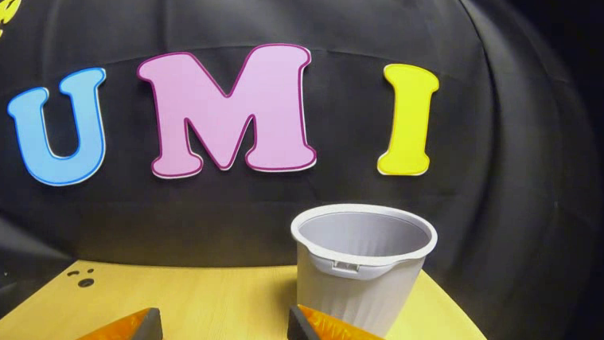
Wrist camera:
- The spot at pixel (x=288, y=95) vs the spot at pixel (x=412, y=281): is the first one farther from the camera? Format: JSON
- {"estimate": true}
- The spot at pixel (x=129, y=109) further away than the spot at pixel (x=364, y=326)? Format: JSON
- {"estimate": true}
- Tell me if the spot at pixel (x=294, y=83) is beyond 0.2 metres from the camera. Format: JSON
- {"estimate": true}
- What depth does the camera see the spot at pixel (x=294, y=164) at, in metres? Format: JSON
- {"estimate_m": 0.533}
